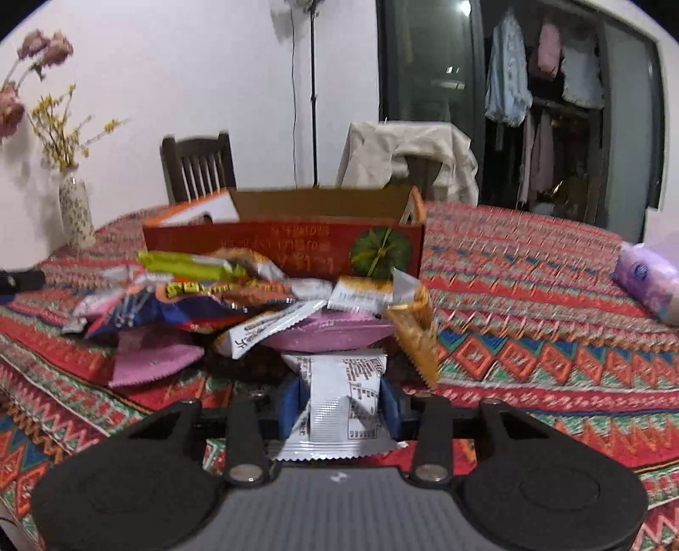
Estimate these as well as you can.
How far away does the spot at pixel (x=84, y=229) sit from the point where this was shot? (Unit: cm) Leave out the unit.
50.5

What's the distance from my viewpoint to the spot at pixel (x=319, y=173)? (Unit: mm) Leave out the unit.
1847

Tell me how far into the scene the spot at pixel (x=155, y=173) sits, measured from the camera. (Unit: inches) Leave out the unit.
33.2

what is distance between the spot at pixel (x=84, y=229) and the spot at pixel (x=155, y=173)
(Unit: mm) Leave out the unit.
437

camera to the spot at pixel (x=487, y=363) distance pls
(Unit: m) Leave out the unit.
0.210

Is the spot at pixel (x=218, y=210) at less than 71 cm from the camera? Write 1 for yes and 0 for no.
1

